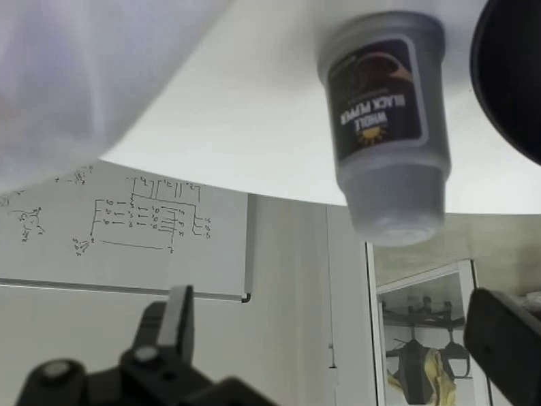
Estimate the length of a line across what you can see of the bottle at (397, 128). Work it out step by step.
Actual span: about 3.6 cm
Opposite edges: (332, 132), (445, 126)
Span in the image = sqrt((445 - 332)^2 + (132 - 126)^2) = 113 px
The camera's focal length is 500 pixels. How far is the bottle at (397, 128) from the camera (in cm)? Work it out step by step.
Depth = focal length * actual span / span in the image = 500 * 3.6 / 113 = 15.9 cm
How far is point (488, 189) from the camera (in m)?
0.314
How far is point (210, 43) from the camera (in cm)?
18.4
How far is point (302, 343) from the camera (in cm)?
149.9
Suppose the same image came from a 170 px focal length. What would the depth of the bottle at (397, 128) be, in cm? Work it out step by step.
Depth = focal length * actual span / span in the image = 170 * 3.6 / 113 = 5.4 cm
